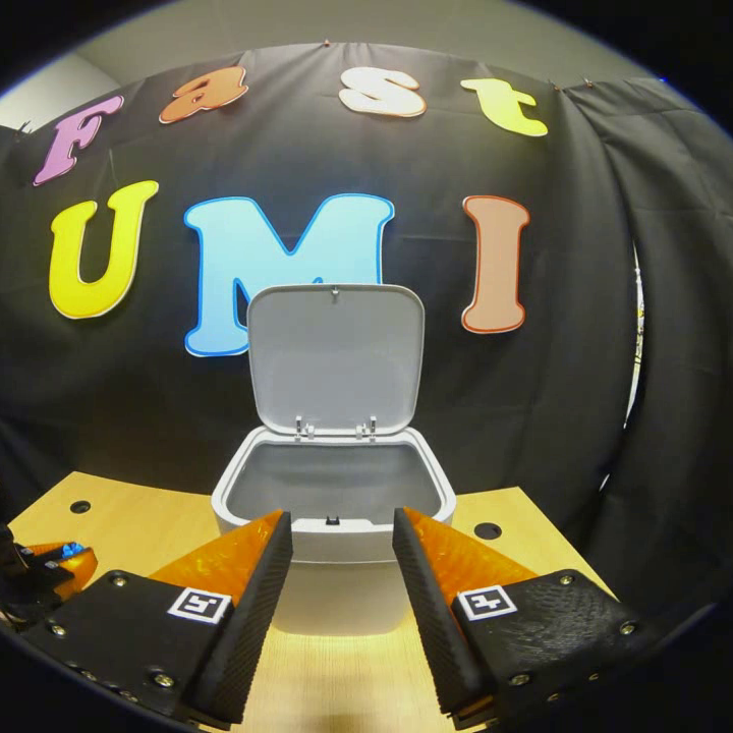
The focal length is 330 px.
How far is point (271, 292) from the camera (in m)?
0.320
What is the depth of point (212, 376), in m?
0.531
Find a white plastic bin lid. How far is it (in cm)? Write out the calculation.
Pixel: (335, 334)
Opposite edges: (249, 357), (420, 361)
Span in the image = √((420 - 249)² + (361 - 357)²) = 171 px
True span ≈ 18.8 cm
Depth = focal length · true span / span in the image = 330 · 18.8 / 171 = 36.3 cm
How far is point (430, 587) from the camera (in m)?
0.076
